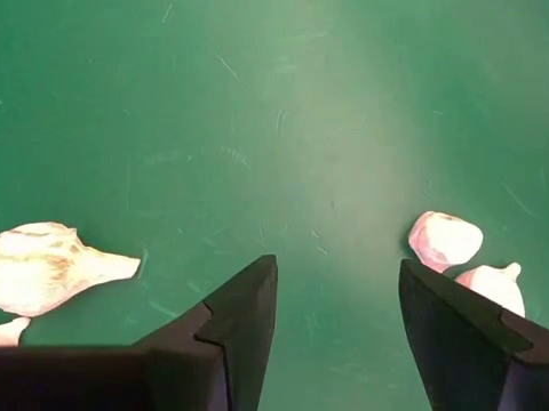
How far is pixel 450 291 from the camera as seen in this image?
79mm

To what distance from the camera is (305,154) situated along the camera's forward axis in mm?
219

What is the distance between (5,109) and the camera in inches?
9.50

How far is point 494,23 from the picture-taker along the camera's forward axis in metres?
0.220

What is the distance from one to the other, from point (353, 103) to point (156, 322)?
0.561 ft

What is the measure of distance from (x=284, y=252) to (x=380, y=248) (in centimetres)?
5.5

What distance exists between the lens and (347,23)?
230 millimetres

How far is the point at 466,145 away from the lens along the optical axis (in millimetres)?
210

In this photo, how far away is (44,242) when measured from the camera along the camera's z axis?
0.191 metres

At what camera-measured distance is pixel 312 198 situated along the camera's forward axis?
0.214m

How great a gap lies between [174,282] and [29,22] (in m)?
0.194

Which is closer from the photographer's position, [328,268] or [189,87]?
[328,268]

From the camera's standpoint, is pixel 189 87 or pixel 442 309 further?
pixel 189 87

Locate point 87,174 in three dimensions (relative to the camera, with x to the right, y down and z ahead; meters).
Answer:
(-0.111, -0.019, 0.229)

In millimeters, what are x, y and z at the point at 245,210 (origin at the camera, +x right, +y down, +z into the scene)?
(-16, 3, 217)

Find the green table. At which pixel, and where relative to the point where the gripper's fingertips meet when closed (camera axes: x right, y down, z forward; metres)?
(317, 126), offset (0.006, -0.067, 0.113)

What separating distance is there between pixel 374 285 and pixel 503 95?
0.140m

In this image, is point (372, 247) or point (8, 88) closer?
point (372, 247)
